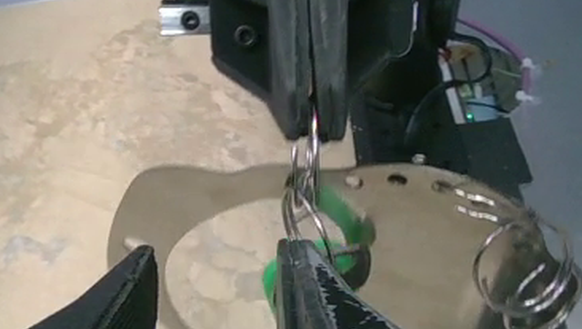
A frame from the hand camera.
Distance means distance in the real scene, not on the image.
Distance between pixel (91, 240) and pixel (347, 156) please 215 millimeters
What's the range from the camera to pixel (326, 48)? 138 millimeters
How do pixel (409, 132) and pixel (439, 5) compare, which is closer to the camera? pixel (439, 5)
In three-dimensional space, how far apart are pixel (326, 48) and pixel (439, 5)? 349 millimeters
How far does pixel (105, 253) sit from pixel (409, 132)? 254 millimeters
Where along the depth axis is pixel (105, 253), counting from the camera? 527 millimeters
Pixel (91, 240) further away than pixel (202, 19)? Write 1 for yes and 0 for no. 1
